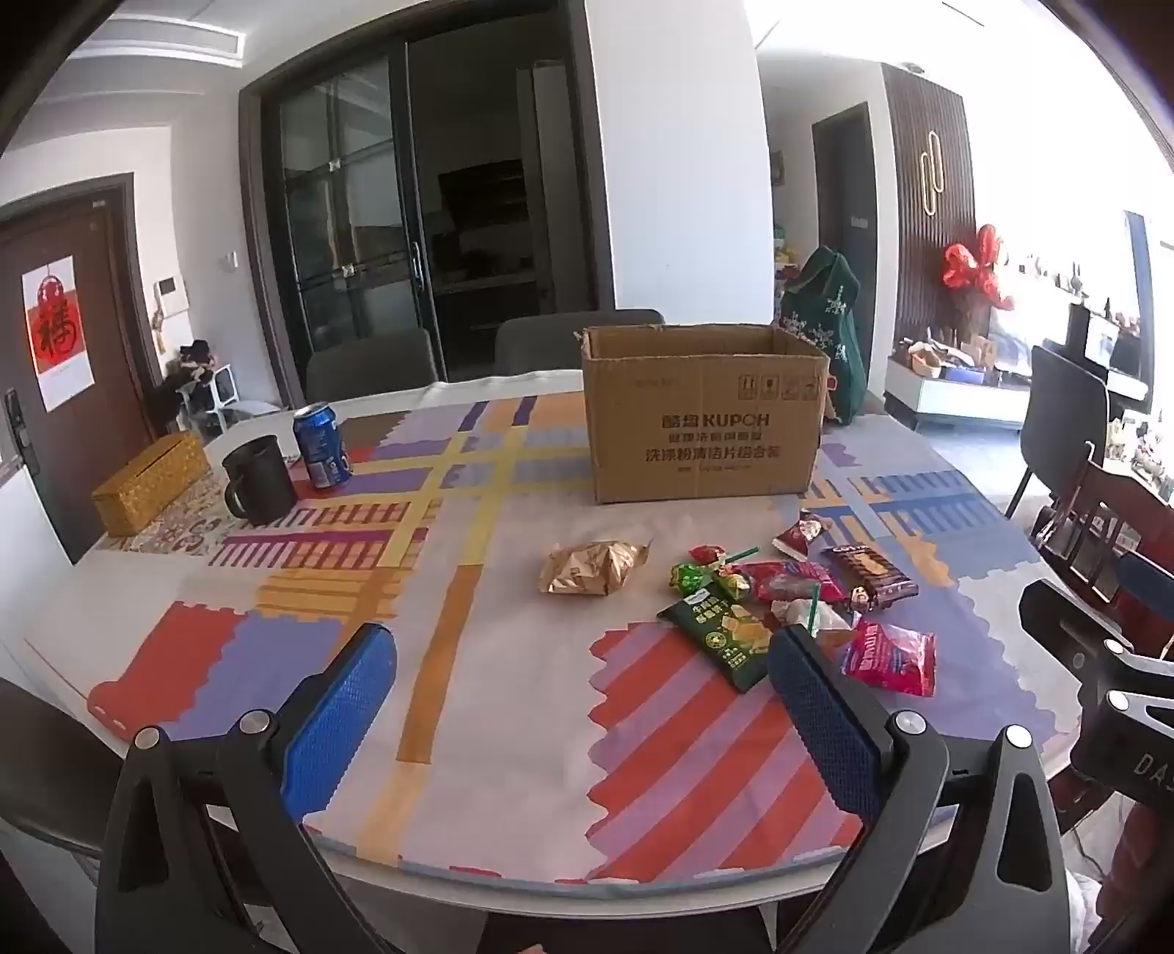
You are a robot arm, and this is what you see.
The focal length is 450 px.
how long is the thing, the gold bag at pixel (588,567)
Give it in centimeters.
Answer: ~7.2 centimeters
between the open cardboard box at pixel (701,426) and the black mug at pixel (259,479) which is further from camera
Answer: the black mug
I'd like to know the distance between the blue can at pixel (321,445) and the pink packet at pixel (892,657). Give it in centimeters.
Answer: ~63.0 centimeters
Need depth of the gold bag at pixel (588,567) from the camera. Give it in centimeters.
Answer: ~33.2 centimeters
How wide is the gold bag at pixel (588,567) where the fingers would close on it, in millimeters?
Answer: ~42 millimeters
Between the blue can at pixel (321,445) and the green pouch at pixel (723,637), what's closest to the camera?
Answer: the green pouch
